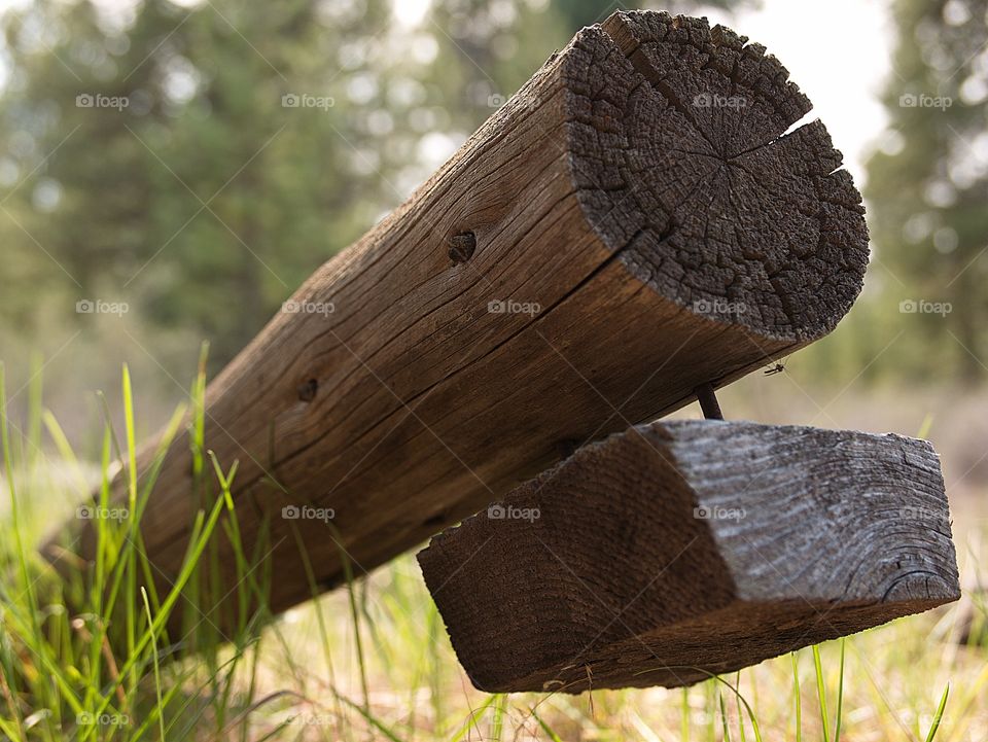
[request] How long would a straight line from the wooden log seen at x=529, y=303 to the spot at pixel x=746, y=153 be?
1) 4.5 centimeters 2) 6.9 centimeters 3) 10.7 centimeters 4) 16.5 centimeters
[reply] 4
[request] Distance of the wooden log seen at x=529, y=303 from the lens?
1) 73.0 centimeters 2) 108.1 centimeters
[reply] 1
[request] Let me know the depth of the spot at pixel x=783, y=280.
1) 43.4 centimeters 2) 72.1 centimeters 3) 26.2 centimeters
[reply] 2
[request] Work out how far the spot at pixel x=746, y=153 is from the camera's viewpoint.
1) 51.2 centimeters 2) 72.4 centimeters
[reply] 2
